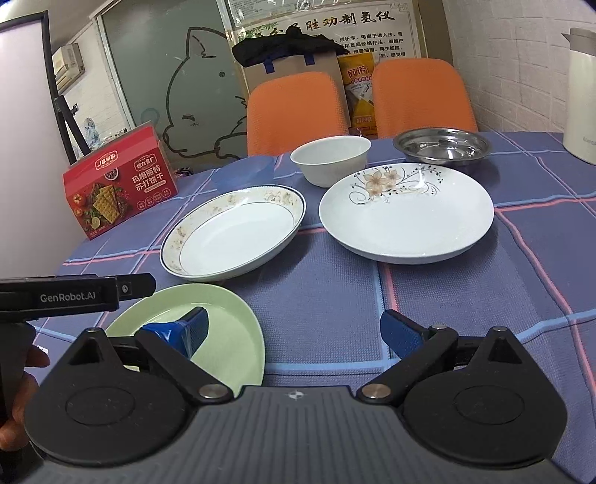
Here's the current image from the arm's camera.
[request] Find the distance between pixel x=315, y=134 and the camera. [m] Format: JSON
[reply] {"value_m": 0.897}
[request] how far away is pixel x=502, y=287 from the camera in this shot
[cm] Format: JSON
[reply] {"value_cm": 18.2}
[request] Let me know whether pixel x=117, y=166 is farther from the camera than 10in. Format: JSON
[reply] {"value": true}
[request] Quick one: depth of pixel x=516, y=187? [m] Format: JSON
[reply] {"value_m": 0.283}
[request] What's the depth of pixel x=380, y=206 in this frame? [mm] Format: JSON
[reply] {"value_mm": 313}
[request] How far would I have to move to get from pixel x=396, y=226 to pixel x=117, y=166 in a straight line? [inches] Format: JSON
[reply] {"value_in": 20.1}
